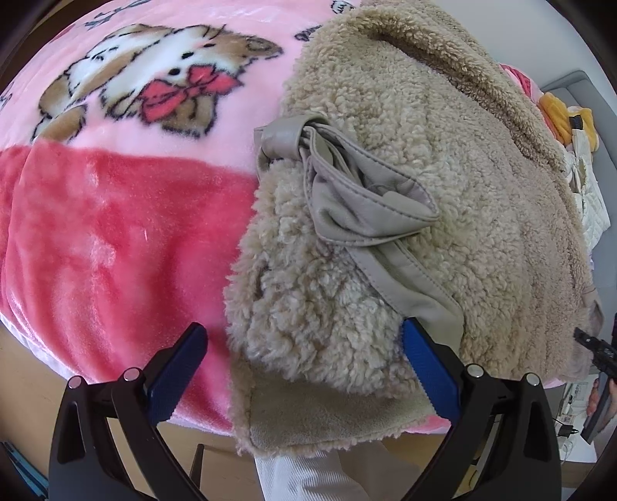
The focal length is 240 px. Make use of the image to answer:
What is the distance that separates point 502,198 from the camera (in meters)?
0.14

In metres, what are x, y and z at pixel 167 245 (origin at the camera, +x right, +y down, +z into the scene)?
(-0.078, -0.008, 0.119)

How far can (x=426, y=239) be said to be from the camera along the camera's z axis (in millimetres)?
112

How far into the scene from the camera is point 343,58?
0.13m

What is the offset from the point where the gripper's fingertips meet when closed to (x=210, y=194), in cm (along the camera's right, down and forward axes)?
(-5.7, -7.4, 0.1)

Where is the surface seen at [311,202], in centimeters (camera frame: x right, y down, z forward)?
(0.2, -2.4, 10.0)

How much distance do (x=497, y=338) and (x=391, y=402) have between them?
0.09 m

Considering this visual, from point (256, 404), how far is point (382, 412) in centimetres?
7.3

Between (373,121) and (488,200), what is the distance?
0.338 feet

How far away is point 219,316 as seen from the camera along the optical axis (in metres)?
0.12

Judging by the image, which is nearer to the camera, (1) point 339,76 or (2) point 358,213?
(2) point 358,213

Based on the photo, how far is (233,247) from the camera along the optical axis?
4.89 inches

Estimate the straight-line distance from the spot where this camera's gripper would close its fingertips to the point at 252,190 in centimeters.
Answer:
8.2

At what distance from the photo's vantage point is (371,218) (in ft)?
0.28

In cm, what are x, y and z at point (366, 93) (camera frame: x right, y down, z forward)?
(3.9, -10.6, 12.2)

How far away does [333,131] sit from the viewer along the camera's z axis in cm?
10.3

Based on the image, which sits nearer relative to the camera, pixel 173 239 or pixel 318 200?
pixel 318 200

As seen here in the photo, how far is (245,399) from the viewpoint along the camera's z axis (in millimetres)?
100

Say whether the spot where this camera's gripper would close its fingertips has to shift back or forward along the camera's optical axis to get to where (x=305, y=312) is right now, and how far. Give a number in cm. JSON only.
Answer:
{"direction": "back", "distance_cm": 3.0}

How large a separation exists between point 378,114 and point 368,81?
3.5 cm

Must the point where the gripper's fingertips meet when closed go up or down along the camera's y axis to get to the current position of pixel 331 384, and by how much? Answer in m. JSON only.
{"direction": "down", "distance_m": 0.028}

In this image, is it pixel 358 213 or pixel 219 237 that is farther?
pixel 219 237

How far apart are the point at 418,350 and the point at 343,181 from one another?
78 mm

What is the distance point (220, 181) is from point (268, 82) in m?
0.10

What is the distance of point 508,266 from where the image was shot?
12.5 cm
